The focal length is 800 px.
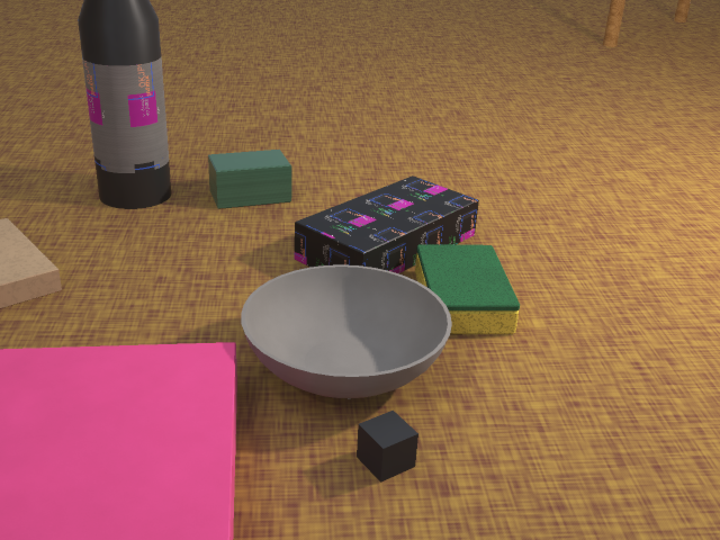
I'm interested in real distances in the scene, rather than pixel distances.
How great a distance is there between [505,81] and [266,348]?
2.950 ft

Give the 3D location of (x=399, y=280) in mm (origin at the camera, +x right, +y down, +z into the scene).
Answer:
(32, 9, 644)

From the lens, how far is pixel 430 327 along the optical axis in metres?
0.61

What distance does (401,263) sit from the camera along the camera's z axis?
73.8 centimetres

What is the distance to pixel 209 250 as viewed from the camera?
767 mm

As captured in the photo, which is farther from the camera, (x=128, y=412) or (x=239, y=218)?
(x=239, y=218)

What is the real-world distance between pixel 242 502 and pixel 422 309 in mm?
217

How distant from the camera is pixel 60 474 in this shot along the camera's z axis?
0.45 m

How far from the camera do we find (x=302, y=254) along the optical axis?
74.7 centimetres

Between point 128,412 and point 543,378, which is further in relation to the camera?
point 543,378

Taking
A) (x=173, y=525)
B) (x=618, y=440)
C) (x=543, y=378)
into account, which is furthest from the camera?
(x=543, y=378)

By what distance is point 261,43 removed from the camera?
1516 mm

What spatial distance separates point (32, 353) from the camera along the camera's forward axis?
0.55 metres

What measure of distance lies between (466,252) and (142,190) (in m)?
0.35

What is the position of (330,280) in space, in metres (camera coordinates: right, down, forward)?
(-0.024, 0.009, 0.654)

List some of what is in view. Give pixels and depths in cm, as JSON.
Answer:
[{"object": "bowl", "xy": [345, 329], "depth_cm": 64.5}, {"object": "block", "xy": [387, 446], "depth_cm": 49.2}, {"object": "sponge", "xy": [469, 287], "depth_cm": 66.6}]

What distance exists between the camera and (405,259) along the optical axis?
0.74m

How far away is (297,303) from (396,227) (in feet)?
0.46
